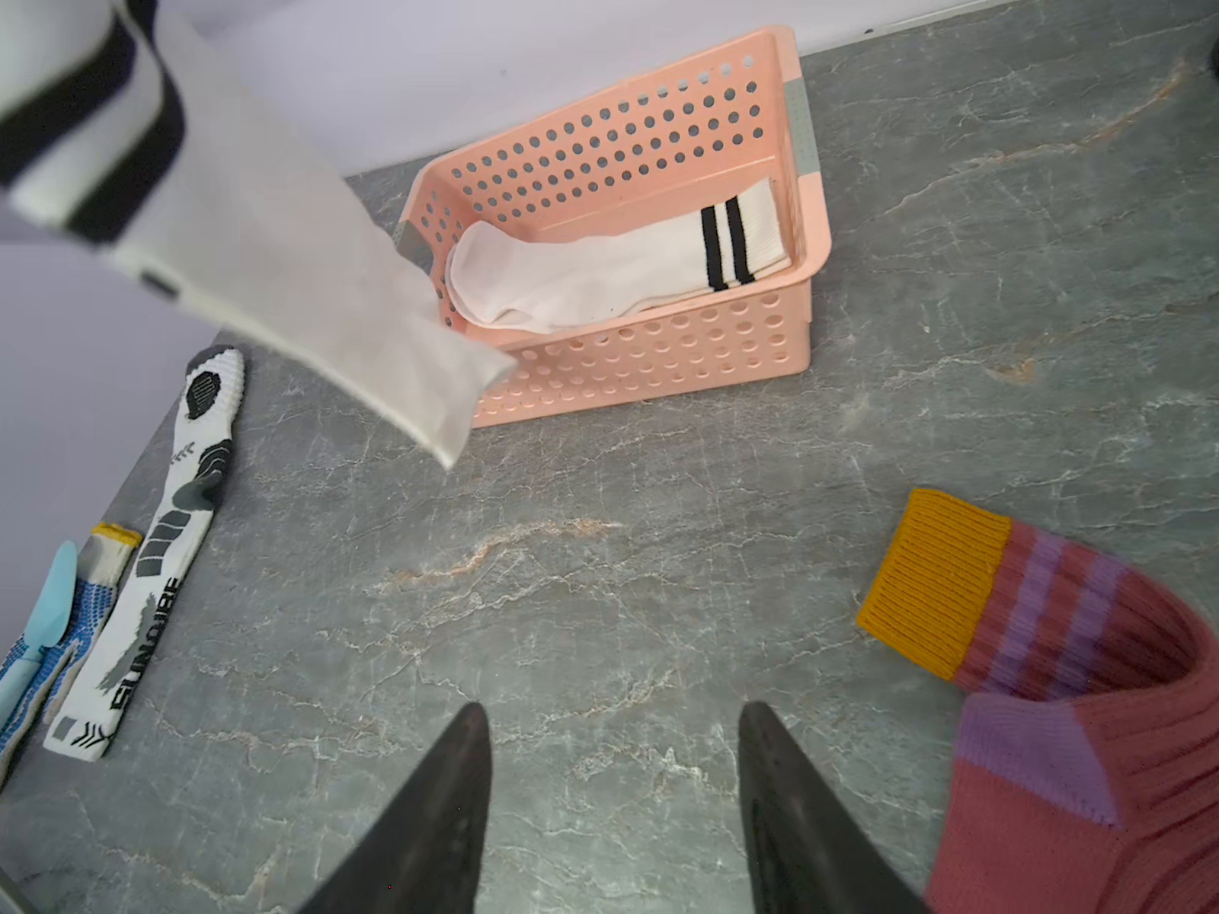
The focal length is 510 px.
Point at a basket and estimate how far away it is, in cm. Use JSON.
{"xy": [699, 128], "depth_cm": 35.9}
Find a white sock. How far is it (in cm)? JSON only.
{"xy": [120, 655], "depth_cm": 41.3}
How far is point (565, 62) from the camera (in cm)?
52.2
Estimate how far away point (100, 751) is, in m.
0.38
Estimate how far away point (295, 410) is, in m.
0.49
